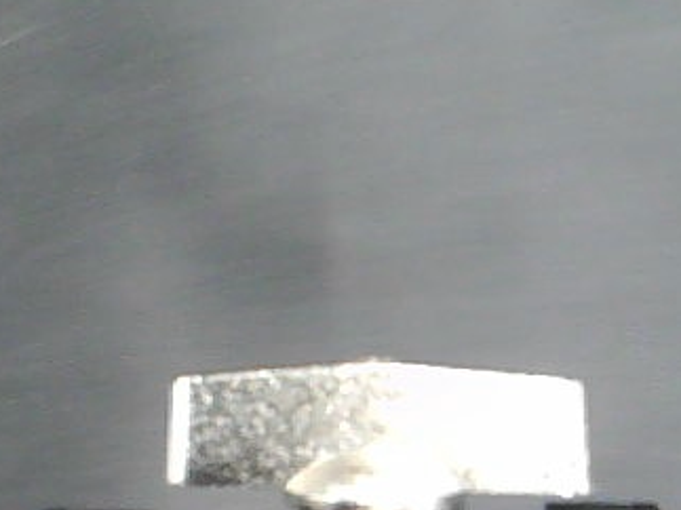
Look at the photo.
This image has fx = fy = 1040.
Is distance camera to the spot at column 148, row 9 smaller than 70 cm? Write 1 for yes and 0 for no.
1
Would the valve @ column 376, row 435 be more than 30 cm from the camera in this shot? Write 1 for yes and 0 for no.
0
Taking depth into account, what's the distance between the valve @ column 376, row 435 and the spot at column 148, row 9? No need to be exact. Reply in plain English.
The distance is about 19 cm.
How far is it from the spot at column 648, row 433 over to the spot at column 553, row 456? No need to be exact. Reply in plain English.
approx 15 cm
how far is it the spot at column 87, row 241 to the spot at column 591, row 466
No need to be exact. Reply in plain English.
Estimated: 14 cm.
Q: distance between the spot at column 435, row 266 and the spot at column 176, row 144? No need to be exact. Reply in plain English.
I get 8 cm.
